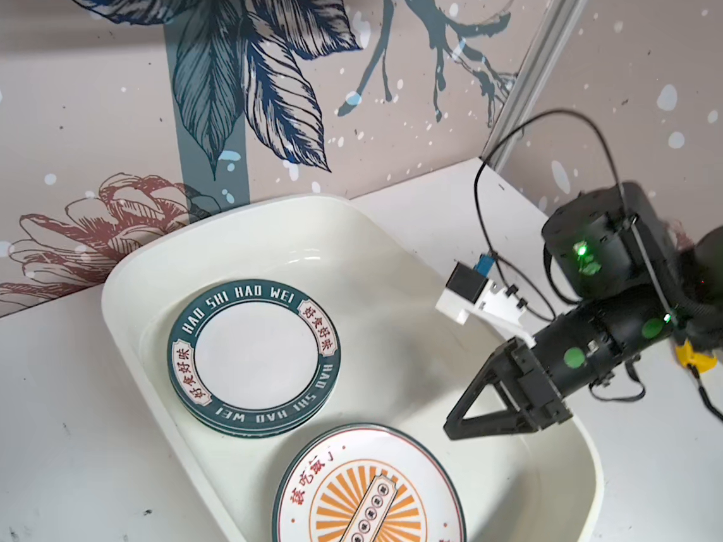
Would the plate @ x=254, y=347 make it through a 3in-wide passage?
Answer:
No.
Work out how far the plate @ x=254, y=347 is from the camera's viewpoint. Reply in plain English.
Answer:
Relative to the camera, the plate @ x=254, y=347 sits at a depth of 18.7in.
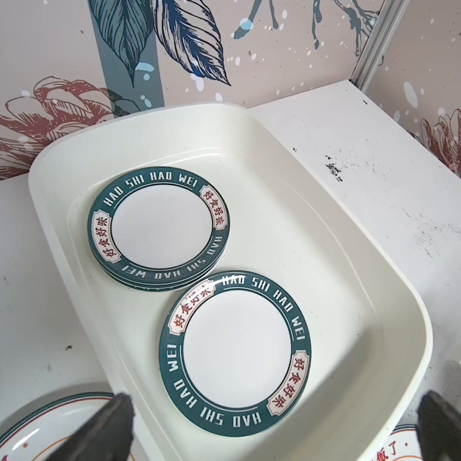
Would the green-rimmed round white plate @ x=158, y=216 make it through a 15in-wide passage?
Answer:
Yes.
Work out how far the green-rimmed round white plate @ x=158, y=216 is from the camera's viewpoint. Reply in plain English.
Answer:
Relative to the camera, the green-rimmed round white plate @ x=158, y=216 sits at a depth of 16.8in.
